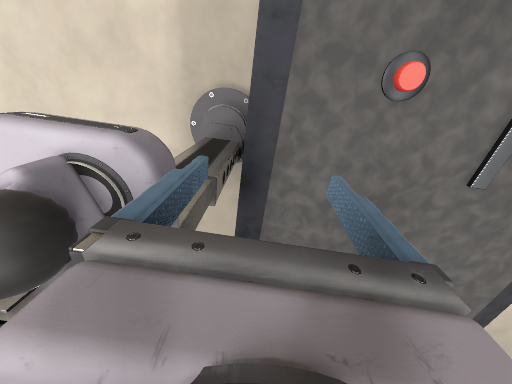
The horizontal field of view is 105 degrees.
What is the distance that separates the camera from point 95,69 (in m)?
1.210

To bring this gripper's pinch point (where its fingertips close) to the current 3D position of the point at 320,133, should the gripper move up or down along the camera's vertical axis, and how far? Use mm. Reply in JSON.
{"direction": "up", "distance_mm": 124}

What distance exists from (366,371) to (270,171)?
487 mm

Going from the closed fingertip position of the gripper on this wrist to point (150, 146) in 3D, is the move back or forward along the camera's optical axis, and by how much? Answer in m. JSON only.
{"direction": "forward", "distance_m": 0.081}

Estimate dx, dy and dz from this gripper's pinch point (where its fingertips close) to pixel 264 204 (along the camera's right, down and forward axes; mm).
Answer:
(11, 53, 360)

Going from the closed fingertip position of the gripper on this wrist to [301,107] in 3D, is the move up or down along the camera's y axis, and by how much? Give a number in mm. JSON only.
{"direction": "up", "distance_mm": 176}

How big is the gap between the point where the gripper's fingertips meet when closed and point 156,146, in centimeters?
19.8

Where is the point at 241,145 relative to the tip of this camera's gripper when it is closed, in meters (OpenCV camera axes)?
(-0.104, -0.273, 1.004)

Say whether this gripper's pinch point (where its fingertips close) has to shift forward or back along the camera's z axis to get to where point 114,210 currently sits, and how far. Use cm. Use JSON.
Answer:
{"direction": "forward", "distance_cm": 9.5}

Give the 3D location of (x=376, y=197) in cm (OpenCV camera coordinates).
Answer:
(33.0, 1.5, 53.2)

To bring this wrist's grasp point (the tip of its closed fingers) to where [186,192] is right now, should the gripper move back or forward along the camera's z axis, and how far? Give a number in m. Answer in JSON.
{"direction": "back", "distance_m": 0.054}

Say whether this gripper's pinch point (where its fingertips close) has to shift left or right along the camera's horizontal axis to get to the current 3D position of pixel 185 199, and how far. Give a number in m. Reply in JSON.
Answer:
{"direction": "left", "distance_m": 0.068}

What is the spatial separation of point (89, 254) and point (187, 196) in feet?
0.311

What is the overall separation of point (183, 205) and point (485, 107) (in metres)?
0.649

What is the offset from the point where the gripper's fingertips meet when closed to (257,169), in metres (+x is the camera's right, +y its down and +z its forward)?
(-0.009, -0.043, 0.313)

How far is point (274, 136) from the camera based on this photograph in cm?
48.0

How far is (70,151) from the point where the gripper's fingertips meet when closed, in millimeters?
273

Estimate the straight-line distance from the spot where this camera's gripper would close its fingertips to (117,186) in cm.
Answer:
22.8

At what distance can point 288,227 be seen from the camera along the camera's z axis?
59.3 centimetres

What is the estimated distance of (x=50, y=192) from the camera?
0.782 feet
